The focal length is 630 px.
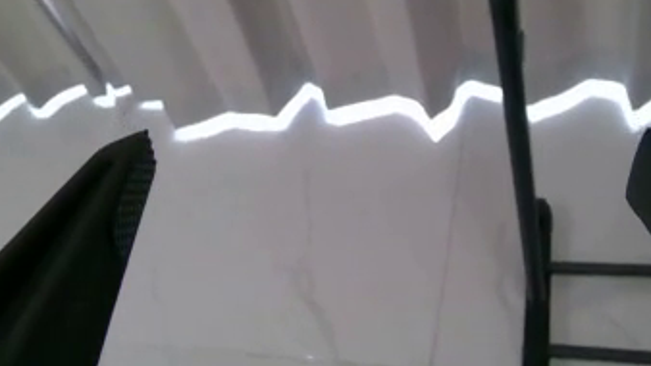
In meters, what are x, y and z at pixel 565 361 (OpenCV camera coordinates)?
(0.330, 0.246, 0.853)

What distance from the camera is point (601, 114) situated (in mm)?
1094

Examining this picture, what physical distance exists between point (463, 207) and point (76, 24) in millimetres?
939

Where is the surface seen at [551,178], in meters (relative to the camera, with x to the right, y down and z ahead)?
(0.385, -0.008, 1.049)

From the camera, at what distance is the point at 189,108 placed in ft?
4.473

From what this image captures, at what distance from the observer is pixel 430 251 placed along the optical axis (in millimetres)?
1028

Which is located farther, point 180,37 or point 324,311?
point 180,37

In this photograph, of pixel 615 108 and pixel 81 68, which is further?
pixel 81 68

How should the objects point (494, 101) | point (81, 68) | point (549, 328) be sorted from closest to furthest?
point (549, 328) → point (494, 101) → point (81, 68)

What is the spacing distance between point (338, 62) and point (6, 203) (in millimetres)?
808

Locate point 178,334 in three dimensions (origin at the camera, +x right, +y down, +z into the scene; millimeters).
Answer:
(-248, 255, 1060)

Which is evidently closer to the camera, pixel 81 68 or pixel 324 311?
pixel 324 311

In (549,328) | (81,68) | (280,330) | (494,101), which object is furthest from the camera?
(81,68)

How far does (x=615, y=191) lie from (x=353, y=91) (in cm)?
53.2

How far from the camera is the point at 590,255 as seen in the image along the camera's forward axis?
0.942 meters

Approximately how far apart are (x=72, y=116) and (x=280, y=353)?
892 mm

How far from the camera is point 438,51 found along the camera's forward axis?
1146 millimetres

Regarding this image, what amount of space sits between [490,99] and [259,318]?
59.7 centimetres

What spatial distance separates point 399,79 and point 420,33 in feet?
0.407

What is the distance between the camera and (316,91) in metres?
1.314

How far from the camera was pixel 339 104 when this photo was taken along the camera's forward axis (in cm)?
129.0

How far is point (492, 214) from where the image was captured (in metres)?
1.037

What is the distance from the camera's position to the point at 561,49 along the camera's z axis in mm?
1082
